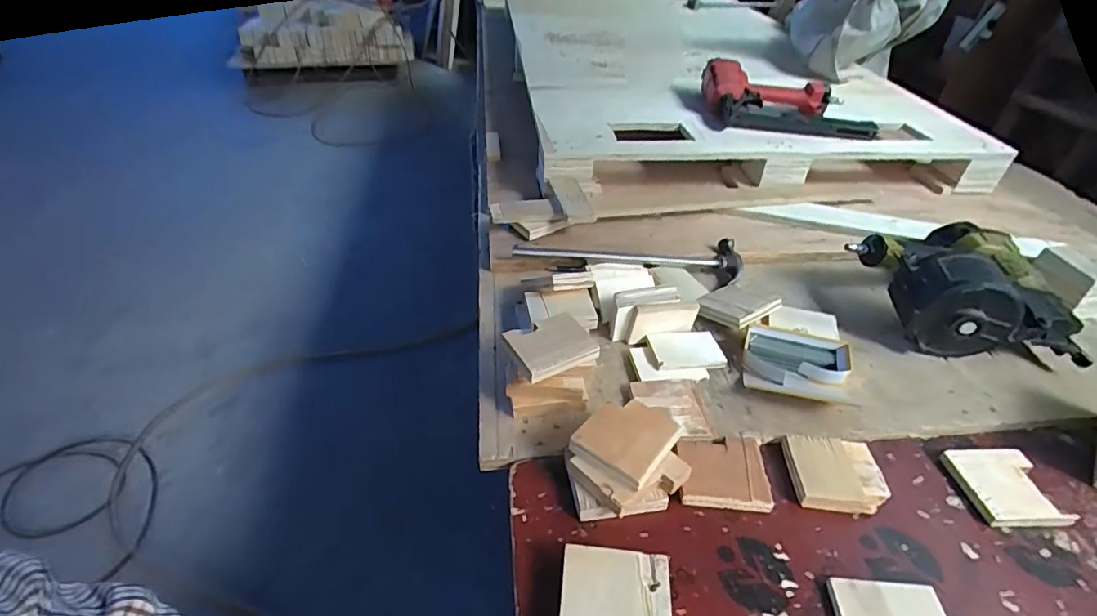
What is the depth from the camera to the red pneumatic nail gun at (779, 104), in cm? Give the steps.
Opposite edges: (702, 95), (878, 125)
True size parallel to the image plane ~ 37.2 cm
Size in the image = sqrt((878 - 702)**2 + (125 - 95)**2) = 179 px
Focal length ~ 540 px
Depth = focal length * true size / size in the image = 540 * 37.2 / 179 = 112.2 cm
